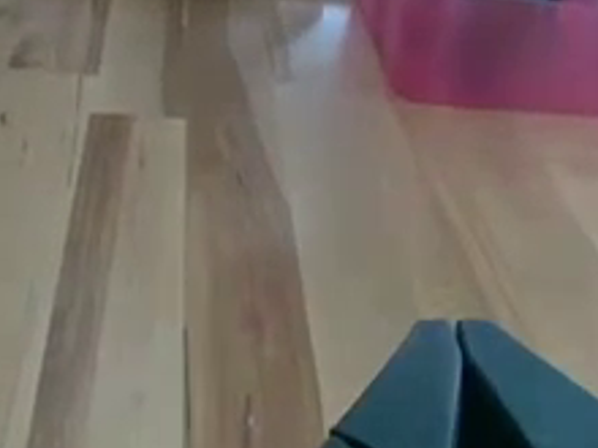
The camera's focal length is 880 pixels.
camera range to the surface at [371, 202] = 0.39 m
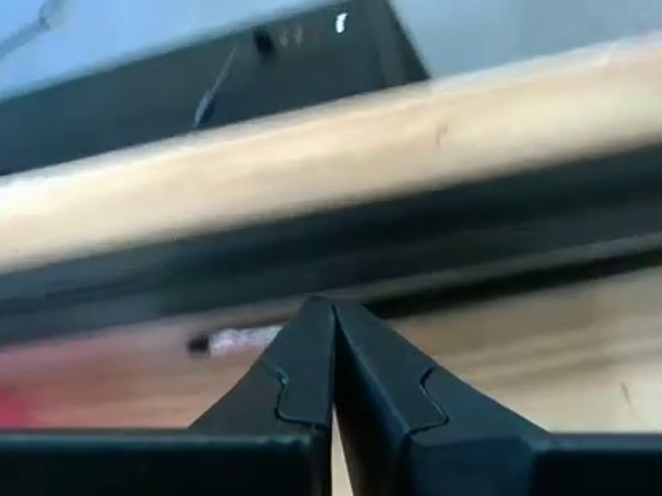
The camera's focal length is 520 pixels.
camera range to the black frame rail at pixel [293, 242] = 0.12 m
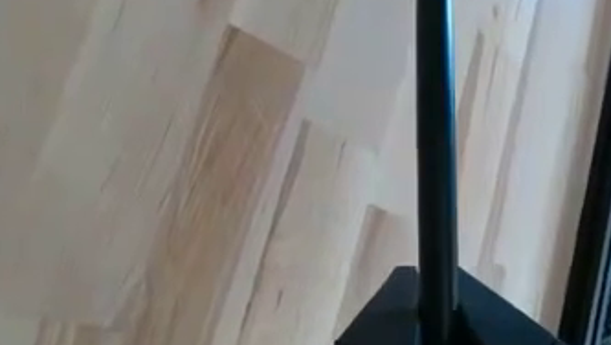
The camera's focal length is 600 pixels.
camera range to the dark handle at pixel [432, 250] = 0.09 m
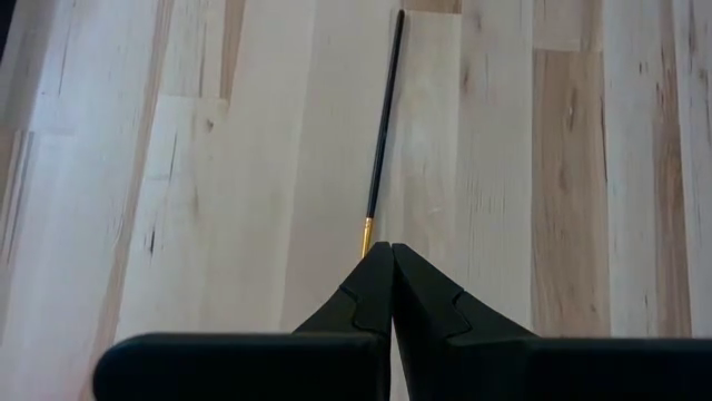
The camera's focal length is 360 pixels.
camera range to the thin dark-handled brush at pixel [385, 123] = 0.21 m
